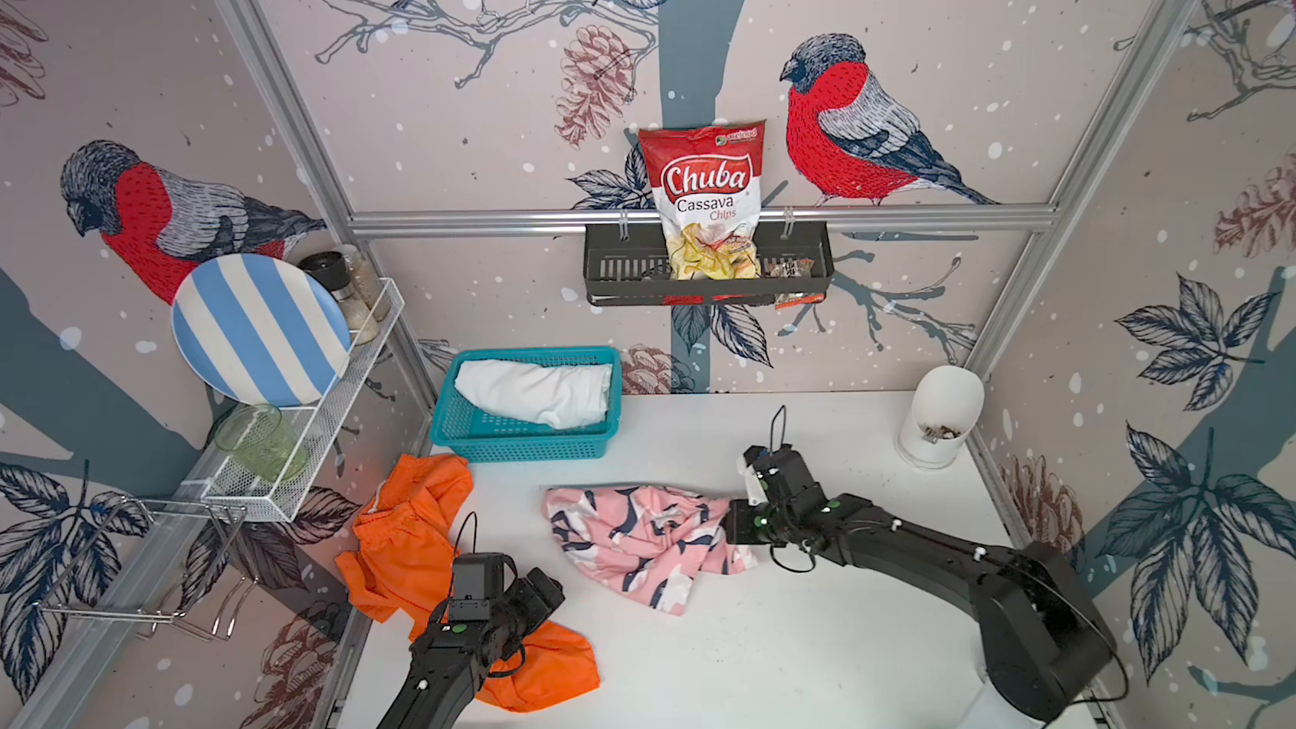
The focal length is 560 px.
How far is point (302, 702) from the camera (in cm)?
85.2
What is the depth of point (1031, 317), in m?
1.05
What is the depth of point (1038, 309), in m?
1.03
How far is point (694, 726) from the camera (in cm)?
82.9
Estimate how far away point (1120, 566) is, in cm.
85.4
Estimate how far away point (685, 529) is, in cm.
92.6
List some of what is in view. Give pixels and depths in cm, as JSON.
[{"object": "white shorts", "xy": [567, 396], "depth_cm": 115.1}, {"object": "dark lid spice jar", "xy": [330, 266], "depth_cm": 80.6}, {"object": "red Chuba chips bag", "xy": [711, 228], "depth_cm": 86.2}, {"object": "clear spice jar", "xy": [365, 304], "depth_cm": 86.6}, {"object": "white ceramic holder", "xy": [947, 405], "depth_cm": 105.1}]
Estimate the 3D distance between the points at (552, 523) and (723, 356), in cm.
52.1
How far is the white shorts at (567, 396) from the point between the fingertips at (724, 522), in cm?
44.4
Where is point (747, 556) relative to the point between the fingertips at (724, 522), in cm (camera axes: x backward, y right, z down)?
2.5, 3.4, 5.0
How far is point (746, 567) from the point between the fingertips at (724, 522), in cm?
8.0
